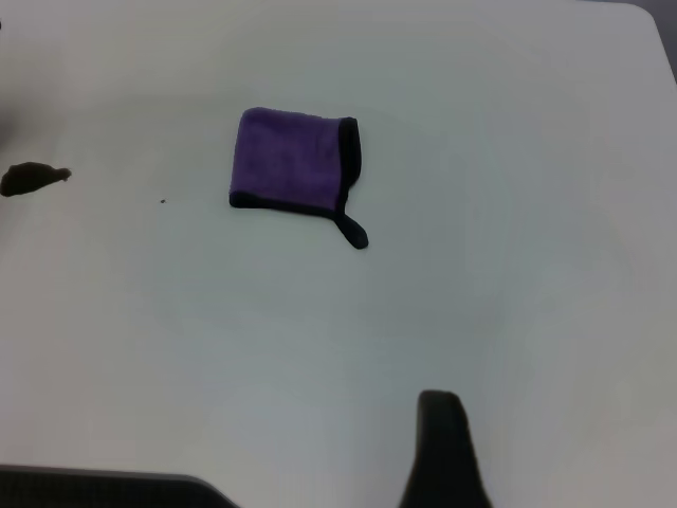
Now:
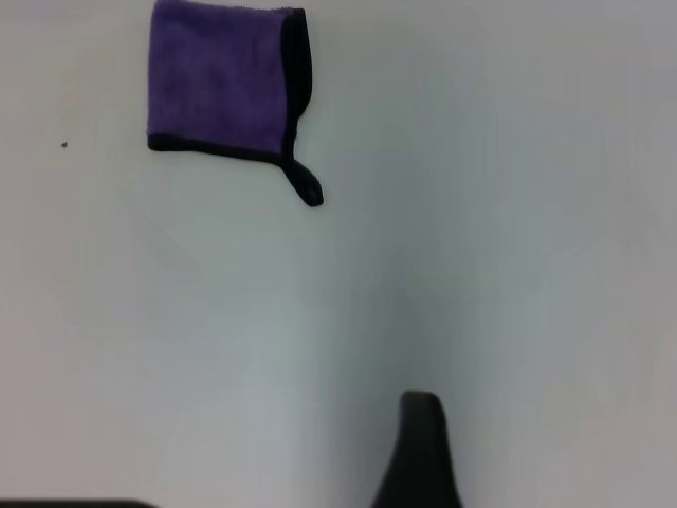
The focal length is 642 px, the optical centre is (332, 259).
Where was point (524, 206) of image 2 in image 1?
[540, 256]
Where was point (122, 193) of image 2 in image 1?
[204, 235]
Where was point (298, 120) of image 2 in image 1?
[349, 188]
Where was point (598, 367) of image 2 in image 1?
[622, 385]
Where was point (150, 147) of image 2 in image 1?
[231, 204]
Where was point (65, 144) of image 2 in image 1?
[163, 200]
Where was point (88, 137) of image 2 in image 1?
[182, 197]
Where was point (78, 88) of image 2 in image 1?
[179, 166]
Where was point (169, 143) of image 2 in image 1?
[246, 202]
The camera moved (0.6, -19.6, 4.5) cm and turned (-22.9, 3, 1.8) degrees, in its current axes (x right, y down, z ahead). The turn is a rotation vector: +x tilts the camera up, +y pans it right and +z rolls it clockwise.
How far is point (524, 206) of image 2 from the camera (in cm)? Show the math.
Match in image 1: (540, 256)
Lens distortion: small
Corrected for the turn = (540, 256) rotated by (22.9, -3, -1.8) degrees = (515, -20)
Shift in y = -20 - 206 = -226 px
Pixels from centre = -20 - 259 = -279 px
Depth = (focal length × move down - pixels from centre × move ahead) / shift = (642 × (-19.6) - (-279) × 4.5) / (-226) = (-12583.2 - (-1255.5)) / (-226) = -11327.7 / (-226) = 50.1 cm
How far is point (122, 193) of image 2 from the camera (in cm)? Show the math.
Match in image 1: (204, 235)
Lens distortion: small
Corrected for the turn = (204, 235) rotated by (22.9, -3, -1.8) degrees = (148, -38)
Shift in y = -38 - 193 = -231 px
Pixels from centre = -38 - 259 = -297 px
Depth = (focal length × move down - pixels from centre × move ahead) / shift = (642 × (-19.6) - (-297) × 4.5) / (-231) = (-12583.2 - (-1336.5)) / (-231) = -11246.7 / (-231) = 48.7 cm
